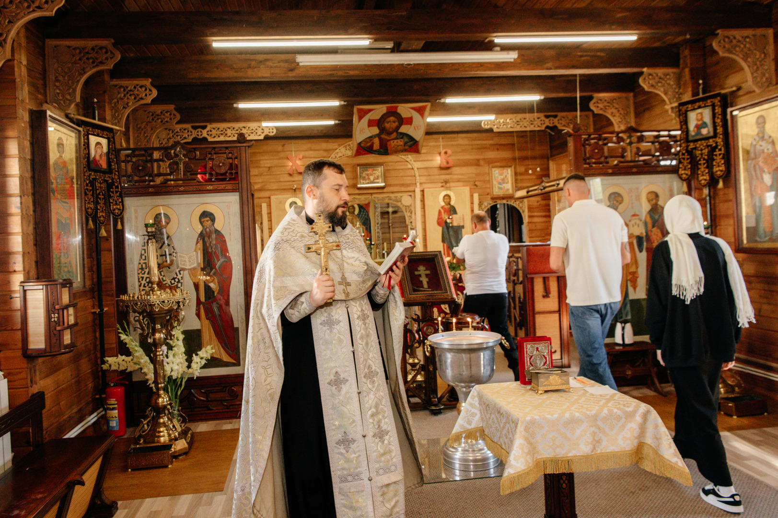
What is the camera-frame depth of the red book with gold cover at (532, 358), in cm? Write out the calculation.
Edge pixels: (530, 336), (530, 384)
True size across the view ≈ 23.1 cm
Apparent size = 384 − 336 = 48 px
Focal length ≈ 540 px
Depth = focal length × true size / apparent size = 540 × 23.1 / 48 = 259.9 cm
